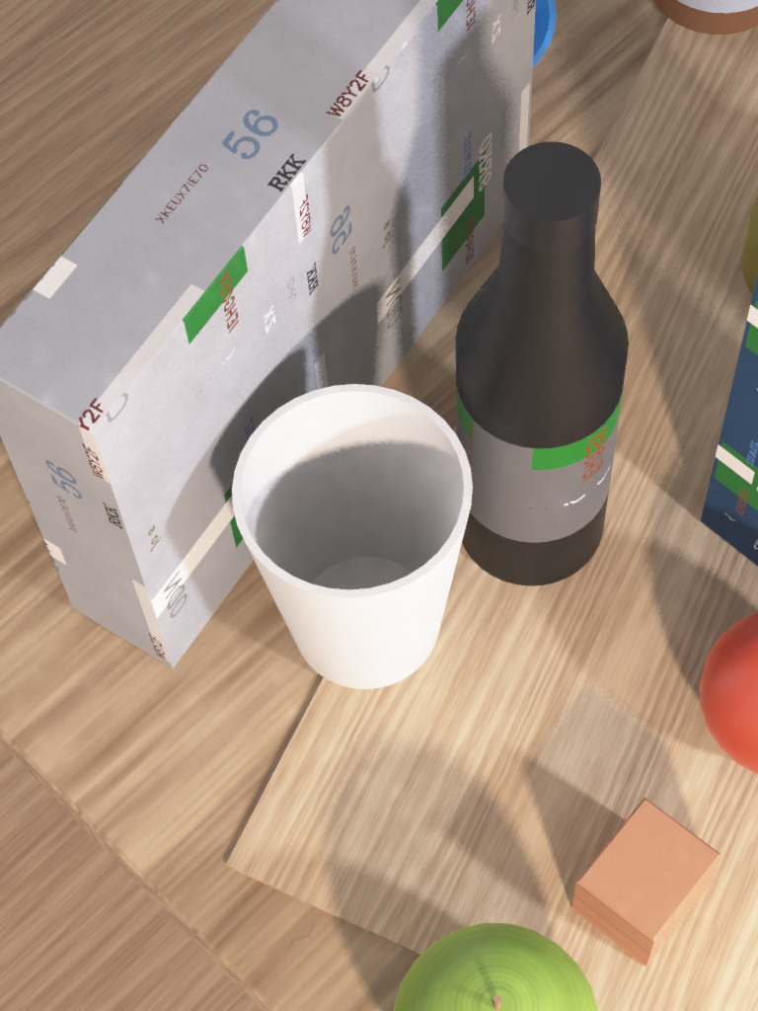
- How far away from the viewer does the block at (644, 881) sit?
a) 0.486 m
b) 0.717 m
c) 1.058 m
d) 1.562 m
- b)
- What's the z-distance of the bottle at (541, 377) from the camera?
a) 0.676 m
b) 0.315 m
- a)
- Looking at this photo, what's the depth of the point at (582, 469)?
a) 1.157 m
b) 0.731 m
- b)
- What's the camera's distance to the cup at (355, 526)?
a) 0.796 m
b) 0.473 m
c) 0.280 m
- a)
